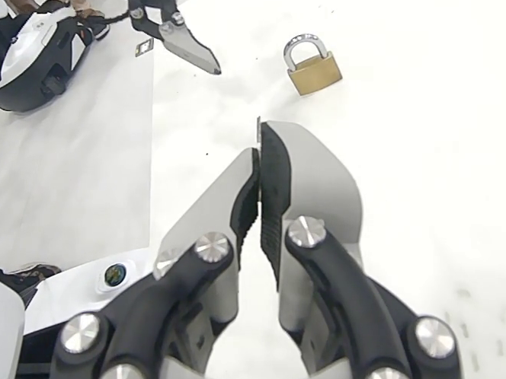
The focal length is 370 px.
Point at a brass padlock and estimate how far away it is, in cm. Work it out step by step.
Location: (318, 71)
Edges: (288, 73), (328, 53)
Span in the image = √((328 − 288)² + (73 − 53)²) = 45 px
True span ≈ 4.0 cm
Depth = focal length × true span / span in the image = 370 × 4.0 / 45 = 32.9 cm
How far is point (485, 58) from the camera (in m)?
0.289
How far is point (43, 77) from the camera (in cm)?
180.5
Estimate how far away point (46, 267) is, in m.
1.271
